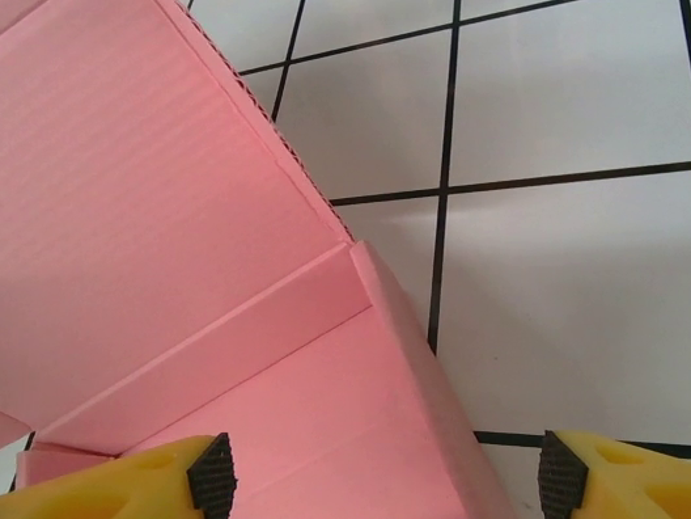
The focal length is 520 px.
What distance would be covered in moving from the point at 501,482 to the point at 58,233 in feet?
0.51

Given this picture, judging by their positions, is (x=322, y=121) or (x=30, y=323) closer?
(x=30, y=323)

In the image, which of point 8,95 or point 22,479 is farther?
point 22,479

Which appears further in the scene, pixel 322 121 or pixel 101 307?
pixel 322 121

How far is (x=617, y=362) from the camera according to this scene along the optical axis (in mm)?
163

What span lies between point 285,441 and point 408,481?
0.05 metres

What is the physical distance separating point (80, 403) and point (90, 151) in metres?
0.11

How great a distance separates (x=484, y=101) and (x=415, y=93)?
3.6 centimetres

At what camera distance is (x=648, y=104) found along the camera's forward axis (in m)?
0.20

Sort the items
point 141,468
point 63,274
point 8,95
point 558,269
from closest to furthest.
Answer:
point 141,468 → point 8,95 → point 63,274 → point 558,269

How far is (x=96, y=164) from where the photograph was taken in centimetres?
14.4

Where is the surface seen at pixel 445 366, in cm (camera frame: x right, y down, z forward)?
(3.7, 3.9, 18.7)

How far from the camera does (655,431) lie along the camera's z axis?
0.15m

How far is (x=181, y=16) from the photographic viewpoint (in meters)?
0.13

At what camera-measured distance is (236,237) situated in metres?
0.17

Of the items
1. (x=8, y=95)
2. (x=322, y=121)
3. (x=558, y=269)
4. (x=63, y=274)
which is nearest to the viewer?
(x=8, y=95)

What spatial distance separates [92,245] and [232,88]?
0.214 feet

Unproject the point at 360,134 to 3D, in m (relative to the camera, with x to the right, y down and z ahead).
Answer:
(0.008, -0.061, 0.255)

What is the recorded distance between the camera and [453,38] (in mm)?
258

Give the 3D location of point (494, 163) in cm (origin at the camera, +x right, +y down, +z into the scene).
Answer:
(6.3, -4.1, 21.6)

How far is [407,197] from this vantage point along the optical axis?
22.7 centimetres

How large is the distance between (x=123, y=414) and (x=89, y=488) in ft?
0.49

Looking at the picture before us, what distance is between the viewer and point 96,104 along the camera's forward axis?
0.441 feet
